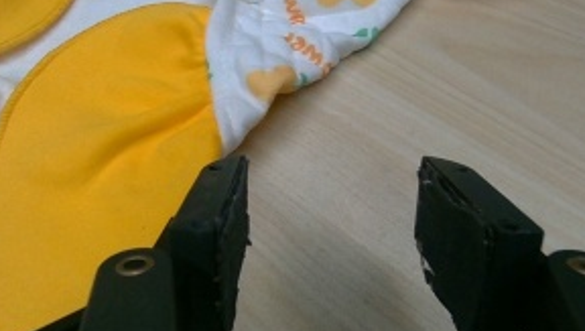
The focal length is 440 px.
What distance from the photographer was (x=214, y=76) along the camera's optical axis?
0.152 m

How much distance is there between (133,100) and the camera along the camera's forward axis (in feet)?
0.506

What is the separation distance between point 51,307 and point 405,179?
11.0 centimetres

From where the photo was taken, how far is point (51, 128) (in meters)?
0.149

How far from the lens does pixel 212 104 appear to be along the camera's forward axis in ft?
0.486

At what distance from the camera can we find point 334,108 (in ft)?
0.511

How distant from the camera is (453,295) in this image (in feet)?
0.256

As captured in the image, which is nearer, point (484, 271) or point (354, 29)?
point (484, 271)

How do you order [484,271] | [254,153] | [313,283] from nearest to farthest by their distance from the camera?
[484,271], [313,283], [254,153]

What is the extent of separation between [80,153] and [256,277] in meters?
0.071

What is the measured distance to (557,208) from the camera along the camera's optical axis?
0.132 m

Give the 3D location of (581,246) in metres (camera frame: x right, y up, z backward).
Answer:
(0.083, -0.023, -0.126)

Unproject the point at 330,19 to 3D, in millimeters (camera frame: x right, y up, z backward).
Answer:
(15, 57, -172)

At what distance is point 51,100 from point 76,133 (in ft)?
0.064

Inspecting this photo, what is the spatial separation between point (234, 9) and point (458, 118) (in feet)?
0.304

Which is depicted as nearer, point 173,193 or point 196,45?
point 173,193

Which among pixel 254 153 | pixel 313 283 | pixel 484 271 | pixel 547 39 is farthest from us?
pixel 547 39

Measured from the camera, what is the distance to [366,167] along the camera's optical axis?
0.143 meters

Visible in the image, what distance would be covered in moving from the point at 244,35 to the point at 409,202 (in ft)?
0.275

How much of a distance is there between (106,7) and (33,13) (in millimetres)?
30

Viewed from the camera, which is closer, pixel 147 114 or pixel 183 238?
pixel 183 238

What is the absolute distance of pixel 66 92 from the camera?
6.19 inches

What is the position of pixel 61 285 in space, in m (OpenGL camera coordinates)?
(-0.066, -0.034, -0.126)
